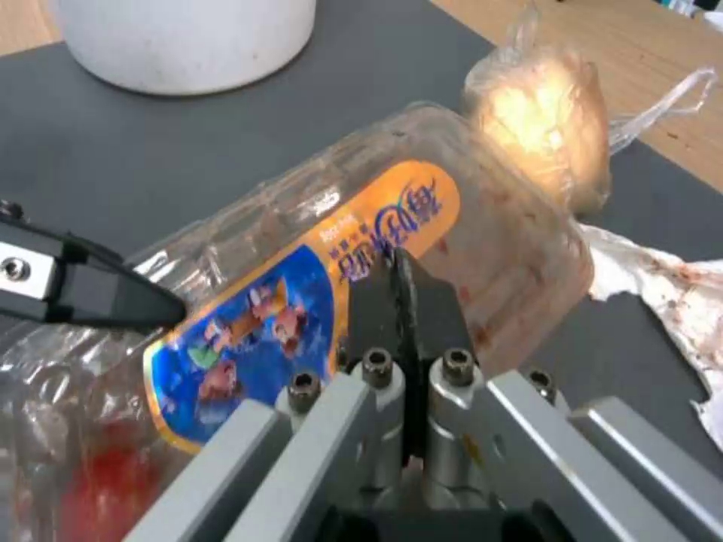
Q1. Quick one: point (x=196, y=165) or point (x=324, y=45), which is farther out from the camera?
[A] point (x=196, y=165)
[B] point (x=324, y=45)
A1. B

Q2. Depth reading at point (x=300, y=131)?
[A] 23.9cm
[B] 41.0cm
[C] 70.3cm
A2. A

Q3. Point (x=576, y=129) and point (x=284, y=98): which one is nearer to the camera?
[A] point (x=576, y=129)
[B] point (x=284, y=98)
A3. A

